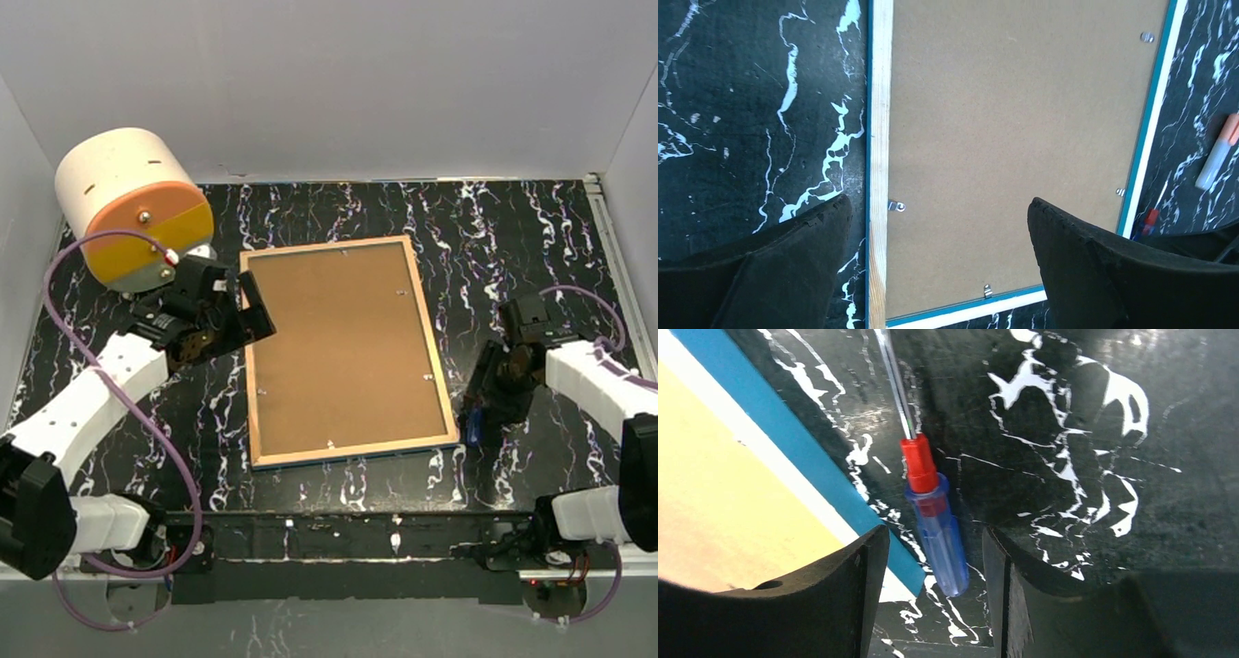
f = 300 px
Side offset from my fingertips to the blue-handled screwdriver @ (941, 548)? Tell me briefly. About 4 mm right.
